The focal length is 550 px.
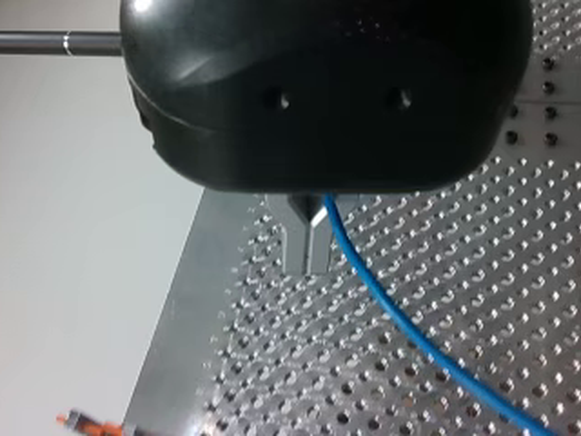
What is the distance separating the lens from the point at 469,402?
14.19 inches

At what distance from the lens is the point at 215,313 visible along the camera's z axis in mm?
421

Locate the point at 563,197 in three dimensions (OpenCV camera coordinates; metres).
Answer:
(0.211, -0.016, 0.439)

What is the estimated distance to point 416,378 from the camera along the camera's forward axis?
37.3 cm

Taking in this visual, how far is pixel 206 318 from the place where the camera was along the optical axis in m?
0.420

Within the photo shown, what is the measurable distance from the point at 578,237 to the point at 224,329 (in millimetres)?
270

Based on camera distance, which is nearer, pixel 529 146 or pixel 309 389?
pixel 309 389

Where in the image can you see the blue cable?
(409, 331)

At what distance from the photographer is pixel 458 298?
0.402 metres

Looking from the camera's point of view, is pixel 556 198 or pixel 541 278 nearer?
pixel 541 278

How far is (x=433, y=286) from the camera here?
41.0cm

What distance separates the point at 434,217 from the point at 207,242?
0.185 meters

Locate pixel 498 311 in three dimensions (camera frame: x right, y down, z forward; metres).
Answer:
(0.145, 0.066, 0.393)

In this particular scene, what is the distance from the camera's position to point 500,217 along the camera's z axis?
0.435 meters

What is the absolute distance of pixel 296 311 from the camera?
41.4 centimetres

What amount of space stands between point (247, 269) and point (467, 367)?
0.176 meters

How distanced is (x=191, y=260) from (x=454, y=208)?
217 millimetres

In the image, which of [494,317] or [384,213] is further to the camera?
[384,213]
